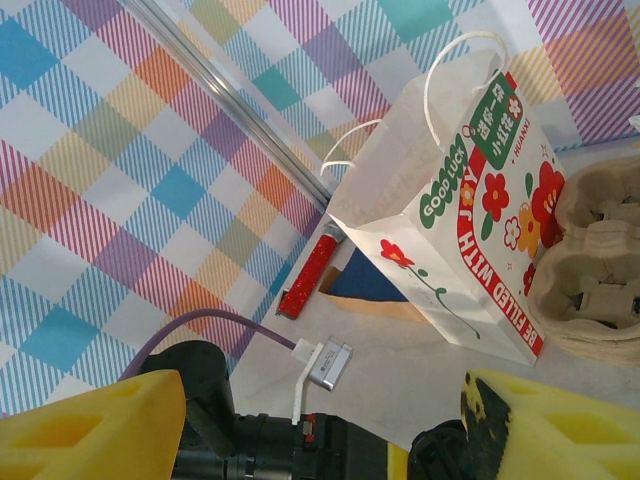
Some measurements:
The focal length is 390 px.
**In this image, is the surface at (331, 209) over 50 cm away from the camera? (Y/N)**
N

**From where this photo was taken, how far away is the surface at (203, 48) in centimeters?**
83.1 cm

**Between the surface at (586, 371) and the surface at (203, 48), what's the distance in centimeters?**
86.5 cm

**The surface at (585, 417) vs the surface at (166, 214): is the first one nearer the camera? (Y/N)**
Y

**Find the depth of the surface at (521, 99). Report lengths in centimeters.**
39.6 cm

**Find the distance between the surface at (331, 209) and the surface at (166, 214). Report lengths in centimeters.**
52.4 cm

